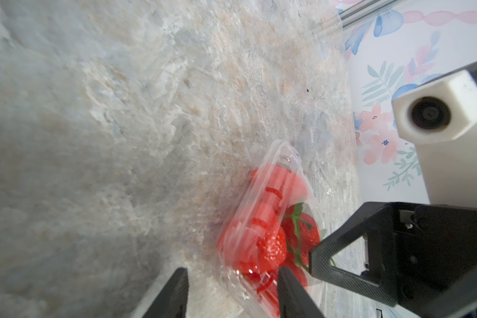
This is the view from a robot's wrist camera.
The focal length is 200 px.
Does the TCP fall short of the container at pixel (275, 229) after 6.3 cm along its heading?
no
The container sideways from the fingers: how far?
2.5 cm to the right
